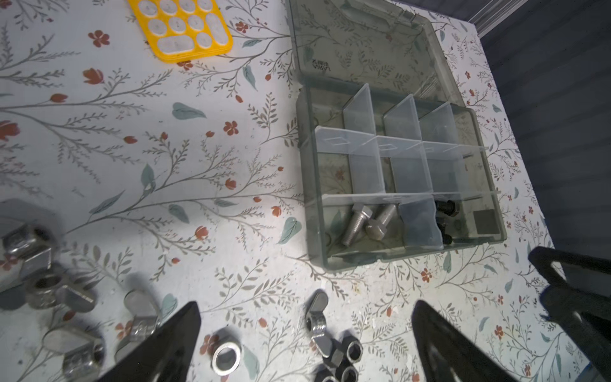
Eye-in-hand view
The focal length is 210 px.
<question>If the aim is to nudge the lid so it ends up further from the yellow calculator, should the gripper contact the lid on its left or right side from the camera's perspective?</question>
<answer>Left</answer>
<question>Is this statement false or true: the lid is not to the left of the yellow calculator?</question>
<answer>True</answer>
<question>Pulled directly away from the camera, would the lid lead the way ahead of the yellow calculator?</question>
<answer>Yes</answer>
